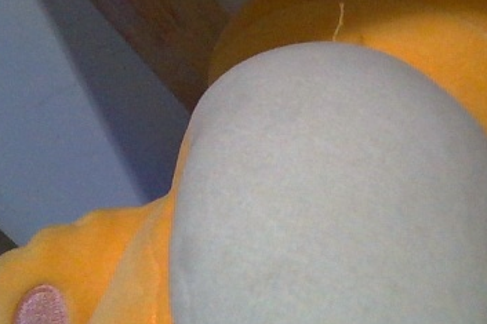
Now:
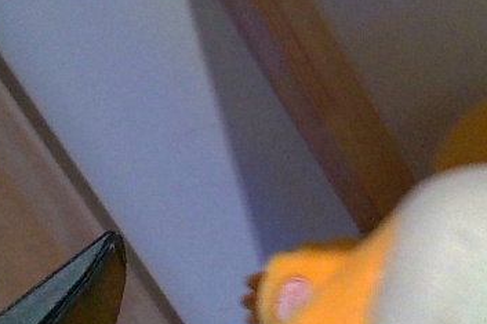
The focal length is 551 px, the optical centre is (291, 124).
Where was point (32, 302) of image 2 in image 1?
on the gripper
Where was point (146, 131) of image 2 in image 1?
out of view
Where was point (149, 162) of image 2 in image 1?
[0, 126]
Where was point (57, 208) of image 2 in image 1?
out of view
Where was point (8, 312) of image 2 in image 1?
on the gripper
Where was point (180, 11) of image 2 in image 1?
out of view
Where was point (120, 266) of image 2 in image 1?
on the gripper
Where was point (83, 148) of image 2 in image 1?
out of view
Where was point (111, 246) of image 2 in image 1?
on the gripper
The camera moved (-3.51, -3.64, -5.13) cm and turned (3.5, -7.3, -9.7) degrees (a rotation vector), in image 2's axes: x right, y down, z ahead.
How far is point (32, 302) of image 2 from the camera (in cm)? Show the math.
Same point in image 1: it moves with the camera, so can't triangulate
Depth by eye ~ 8.3 cm
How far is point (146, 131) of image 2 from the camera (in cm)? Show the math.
Same point in image 1: out of view, so can't triangulate
Depth by eye ~ 44.9 cm
